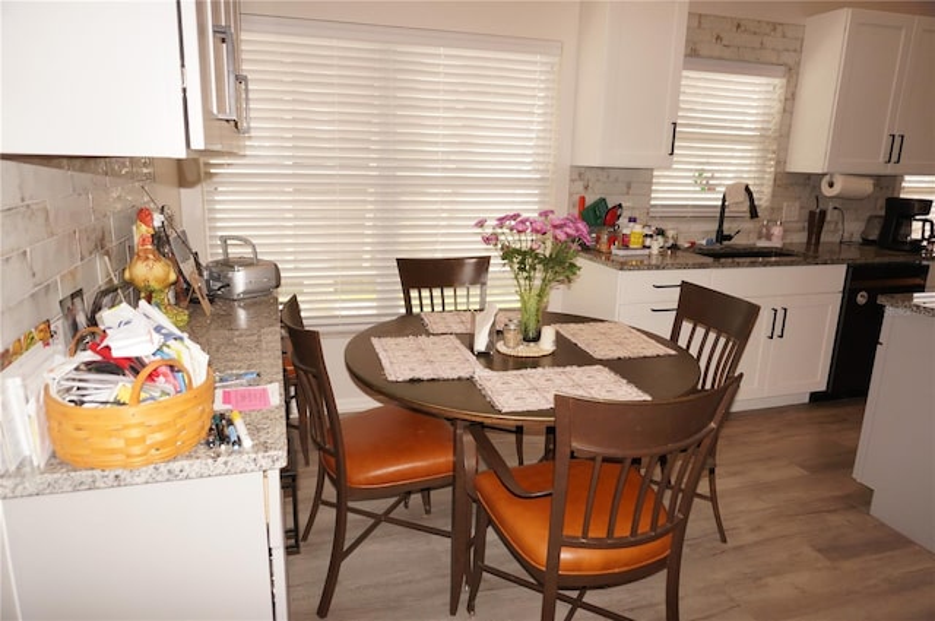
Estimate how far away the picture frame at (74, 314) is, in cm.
150.6
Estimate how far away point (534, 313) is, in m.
2.18
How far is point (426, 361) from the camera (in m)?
2.05
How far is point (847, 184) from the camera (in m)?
3.90
